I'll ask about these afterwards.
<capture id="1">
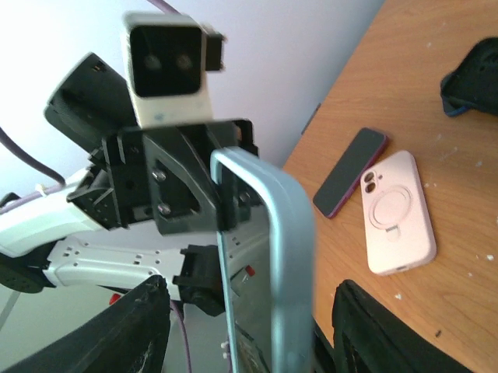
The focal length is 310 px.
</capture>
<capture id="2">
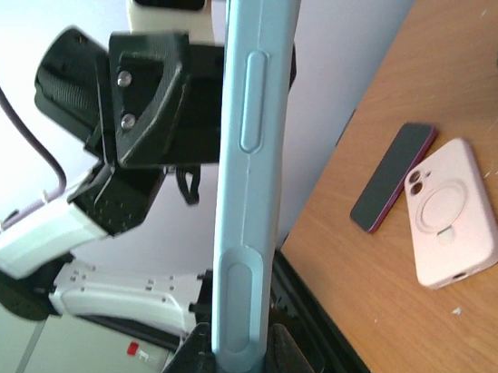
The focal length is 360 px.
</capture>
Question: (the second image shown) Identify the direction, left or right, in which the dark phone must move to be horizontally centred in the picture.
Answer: left

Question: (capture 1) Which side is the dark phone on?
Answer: right

